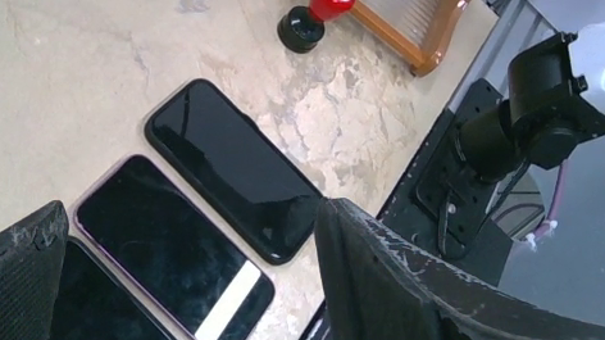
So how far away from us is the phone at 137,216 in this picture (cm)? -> The range from the camera to the phone at 137,216 is 38.0 cm.
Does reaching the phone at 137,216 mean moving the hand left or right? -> With respect to the fingers, the phone at 137,216 is located on the left.
